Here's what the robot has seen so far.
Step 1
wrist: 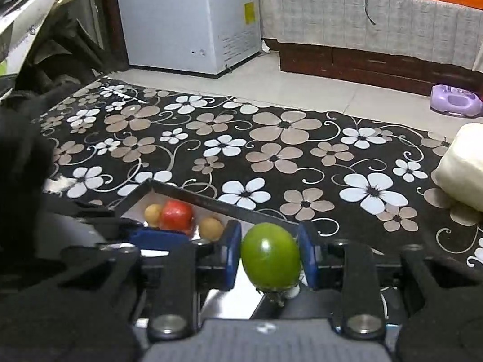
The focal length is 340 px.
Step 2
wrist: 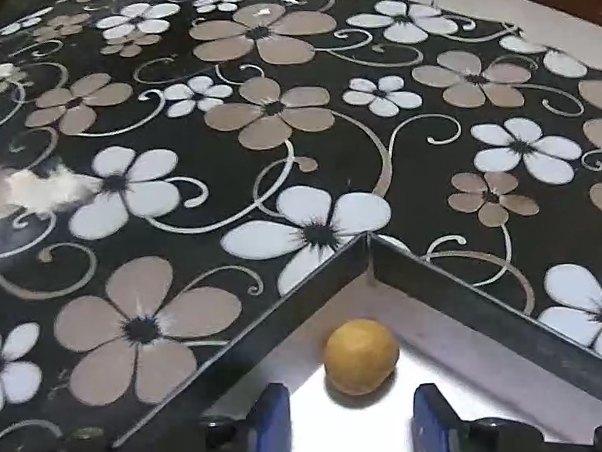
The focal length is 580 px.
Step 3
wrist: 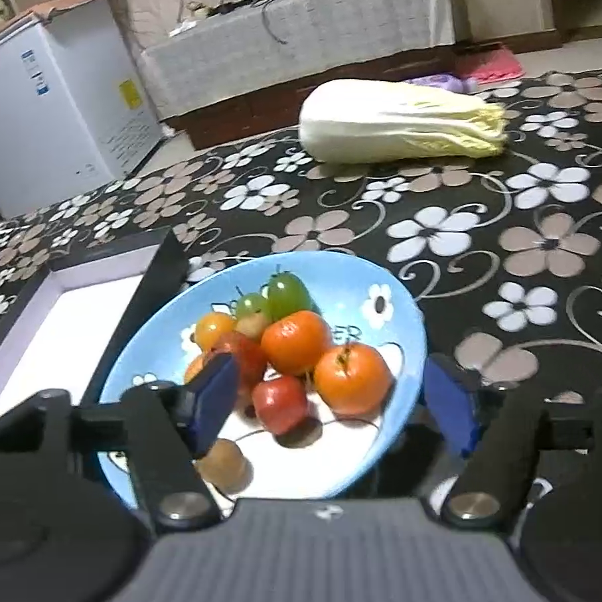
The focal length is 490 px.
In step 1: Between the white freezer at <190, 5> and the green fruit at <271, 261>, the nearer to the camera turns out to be the green fruit.
